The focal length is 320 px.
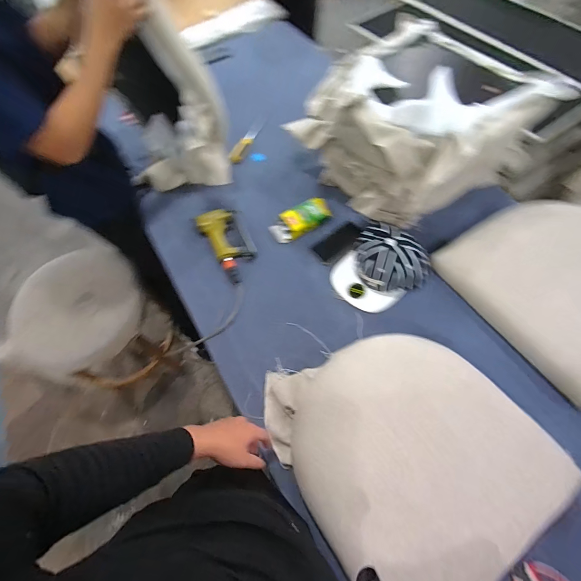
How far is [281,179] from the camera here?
41.51 inches

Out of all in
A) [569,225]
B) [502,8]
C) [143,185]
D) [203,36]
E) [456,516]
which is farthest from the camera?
[502,8]

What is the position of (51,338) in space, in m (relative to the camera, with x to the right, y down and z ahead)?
(-0.908, 0.183, 1.249)

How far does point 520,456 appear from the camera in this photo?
588 millimetres

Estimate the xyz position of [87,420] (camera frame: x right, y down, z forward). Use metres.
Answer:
(-0.907, 0.581, 1.460)

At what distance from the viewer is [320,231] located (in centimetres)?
96.4

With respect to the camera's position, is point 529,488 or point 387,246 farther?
point 387,246

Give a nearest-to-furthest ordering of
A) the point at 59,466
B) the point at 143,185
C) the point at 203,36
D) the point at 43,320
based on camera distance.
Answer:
the point at 59,466 < the point at 143,185 < the point at 43,320 < the point at 203,36

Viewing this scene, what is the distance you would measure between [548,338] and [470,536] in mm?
457

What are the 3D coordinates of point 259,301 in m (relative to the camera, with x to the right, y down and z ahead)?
(-0.083, 0.031, 0.872)

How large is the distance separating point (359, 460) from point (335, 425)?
0.07 metres

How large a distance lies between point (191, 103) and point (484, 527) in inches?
43.89

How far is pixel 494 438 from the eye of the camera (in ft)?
1.98

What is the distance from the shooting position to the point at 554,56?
1.71 m

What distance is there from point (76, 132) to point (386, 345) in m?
0.83

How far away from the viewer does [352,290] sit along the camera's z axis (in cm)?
86.9

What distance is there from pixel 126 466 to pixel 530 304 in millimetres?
872

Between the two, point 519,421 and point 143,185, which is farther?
point 143,185

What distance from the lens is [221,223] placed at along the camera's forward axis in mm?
961

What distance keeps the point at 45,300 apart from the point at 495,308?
1.52 meters

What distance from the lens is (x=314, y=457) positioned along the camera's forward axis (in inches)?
24.39

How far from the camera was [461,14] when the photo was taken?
186.2 centimetres

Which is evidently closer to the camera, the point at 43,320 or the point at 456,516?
the point at 456,516
